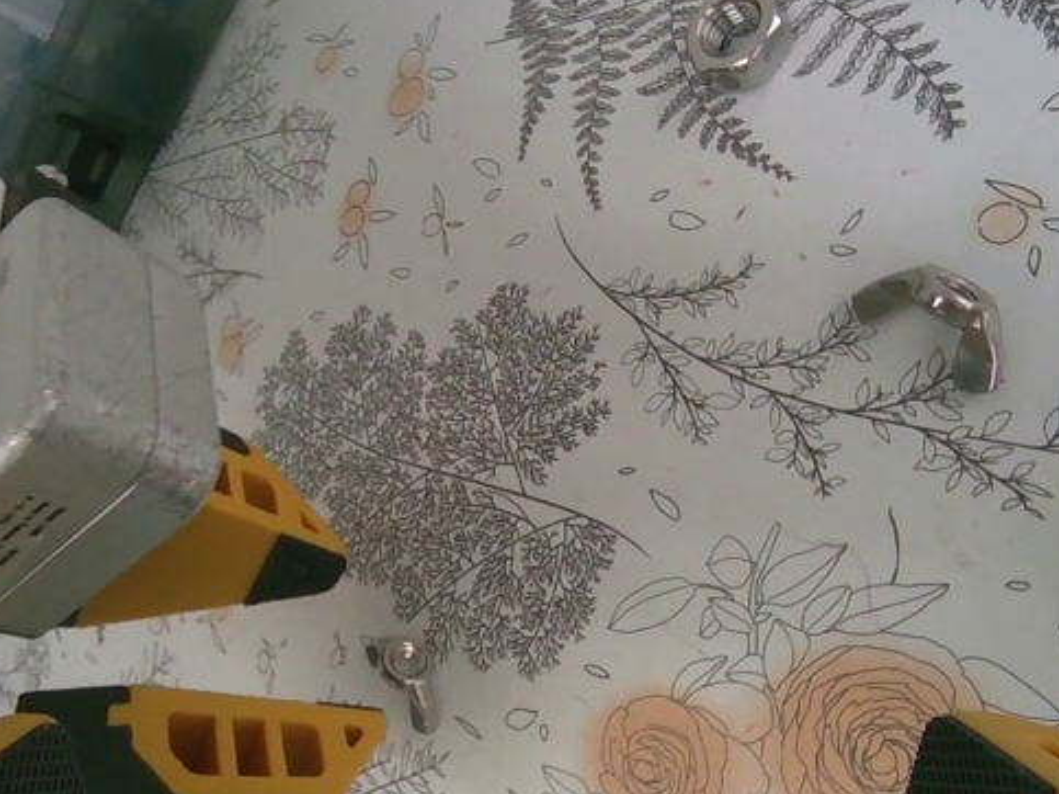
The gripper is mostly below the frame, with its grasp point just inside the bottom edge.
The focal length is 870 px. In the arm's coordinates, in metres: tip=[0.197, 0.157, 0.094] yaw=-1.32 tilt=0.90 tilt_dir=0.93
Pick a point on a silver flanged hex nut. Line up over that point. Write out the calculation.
Silver flanged hex nut: pixel (737, 38)
Spot straight below the gripper: (777, 699)
Error right in the picture ≈ 0.003 m
Error up in the picture ≈ 0.131 m
Picture right, in the arm's axes = (cos(yaw), sin(yaw)) = (cos(-1.32), sin(-1.32)) = (0.248, -0.969)
Picture up, in the arm's axes = (-sin(yaw), cos(yaw)) = (0.969, 0.248)
Move = error right × picture right + error up × picture up = 0.003 × (0.248, -0.969) + 0.131 × (0.969, 0.248) = (0.128, 0.030) m
Target = tip + move = (0.197, 0.157) + (0.128, 0.030) = (0.325, 0.187) m
Distance to move = √(0.128² + 0.030²) = 0.131 m
Lined up before moving (within 0.02 m)? 0.131 ≥ 0.02, so no
